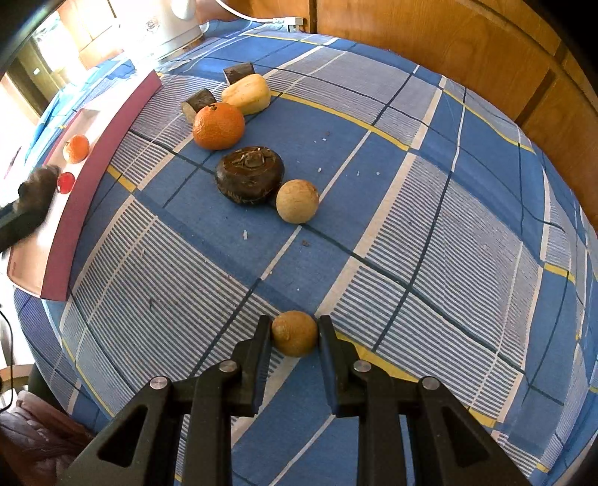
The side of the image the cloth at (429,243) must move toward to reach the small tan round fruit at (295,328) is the left.
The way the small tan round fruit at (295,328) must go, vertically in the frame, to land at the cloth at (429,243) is up.
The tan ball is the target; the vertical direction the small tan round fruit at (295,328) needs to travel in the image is up.
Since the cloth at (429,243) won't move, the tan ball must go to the right in the image to meet it.
